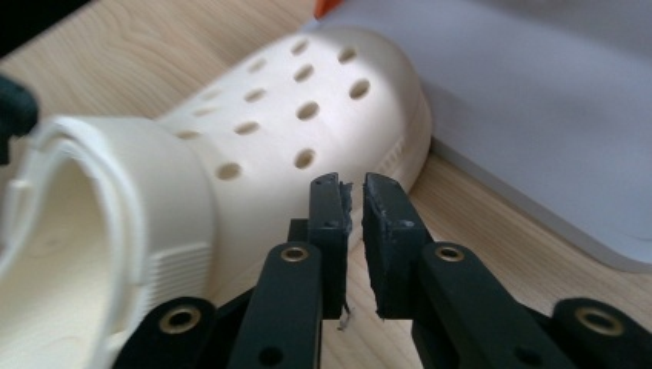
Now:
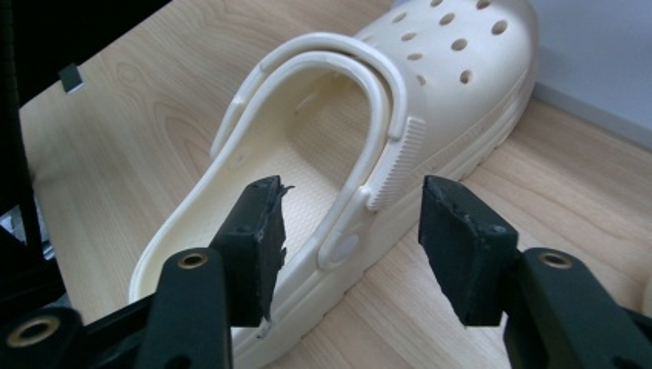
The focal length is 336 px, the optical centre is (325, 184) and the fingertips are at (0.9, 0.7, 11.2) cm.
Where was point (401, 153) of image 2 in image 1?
[150, 301]
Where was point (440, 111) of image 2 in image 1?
[252, 215]
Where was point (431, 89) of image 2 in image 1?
[244, 183]
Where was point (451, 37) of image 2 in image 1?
[299, 100]
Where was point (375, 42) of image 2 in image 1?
[218, 99]
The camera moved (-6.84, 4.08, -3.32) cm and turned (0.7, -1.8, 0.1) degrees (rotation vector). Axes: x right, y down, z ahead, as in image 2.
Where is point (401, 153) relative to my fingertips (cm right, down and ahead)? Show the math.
In image 1: (150, 301)
Lens distortion: small
With the camera's turn undone = (150, 301) rotated by (-0.7, 1.8, -0.1) degrees = (163, 304)
Shift in x = 163 − 401 = -238 px
Pixels from centre = 163 − 325 = -162 px
Depth = (focal length × move right − pixels from centre × move ahead) ÷ shift = (336 × (-6.84) − (-162) × (-3.32)) ÷ (-238) = (-2298.24 − 537.84) ÷ (-238) = -2836.08 ÷ (-238) = 11.9 cm
Right of the camera = (x − centre x) × depth ÷ focal length = (401 − 325) × 11.9 ÷ 336 = 2.7 cm
Down from the camera = (y − centre y) × depth ÷ focal length = (153 − 184) × 11.9 ÷ 336 = -1.1 cm
Offset = (right, down, depth) − fingertips = (2.7, -1.1, 11.9) − (0.9, 0.7, 11.2) = (1.8, -1.8, 0.7) cm
Between the fingers? maybe
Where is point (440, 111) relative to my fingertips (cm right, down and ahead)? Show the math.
In image 1: (252, 215)
Lens distortion: small
With the camera's turn undone = (252, 215) rotated by (-0.7, 1.8, -0.1) degrees = (263, 219)
Shift in x = 263 − 440 = -177 px
Pixels from centre = 263 − 325 = -62 px
Depth = (focal length × move right − pixels from centre × move ahead) ÷ shift = (336 × (-6.84) − (-62) × (-3.32)) ÷ (-177) = (-2298.24 − 205.84) ÷ (-177) = -2504.08 ÷ (-177) = 14.1 cm
Right of the camera = (x − centre x) × depth ÷ focal length = (440 − 325) × 14.1 ÷ 336 = 4.8 cm
Down from the camera = (y − centre y) × depth ÷ focal length = (111 − 184) × 14.1 ÷ 336 = -3.1 cm
Offset = (right, down, depth) − fingertips = (4.8, -3.1, 14.1) − (0.9, 0.7, 11.2) = (3.9, -3.8, 2.9) cm
Between the fingers? no
